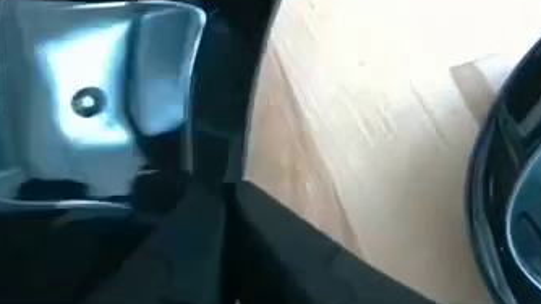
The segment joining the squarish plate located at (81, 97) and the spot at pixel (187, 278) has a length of 0.082 m.
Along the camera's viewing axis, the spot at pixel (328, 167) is 0.142 m out.
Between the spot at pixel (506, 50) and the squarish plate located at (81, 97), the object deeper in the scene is the spot at pixel (506, 50).
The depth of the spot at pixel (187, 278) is 0.066 m.
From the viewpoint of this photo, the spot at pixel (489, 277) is 0.119 m away.
